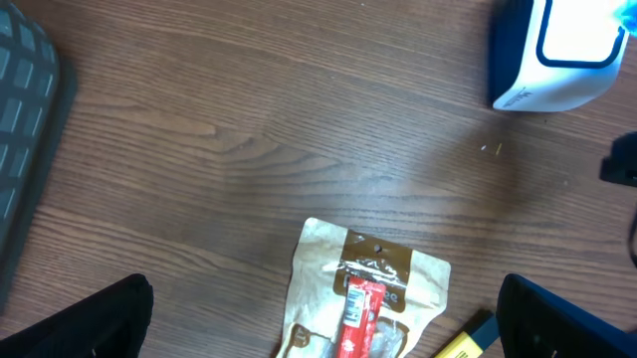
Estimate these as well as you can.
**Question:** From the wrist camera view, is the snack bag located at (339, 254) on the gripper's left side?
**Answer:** no

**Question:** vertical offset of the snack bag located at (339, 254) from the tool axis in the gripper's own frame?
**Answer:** 0.133 m down

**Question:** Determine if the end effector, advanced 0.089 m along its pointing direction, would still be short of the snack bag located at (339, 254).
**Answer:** yes

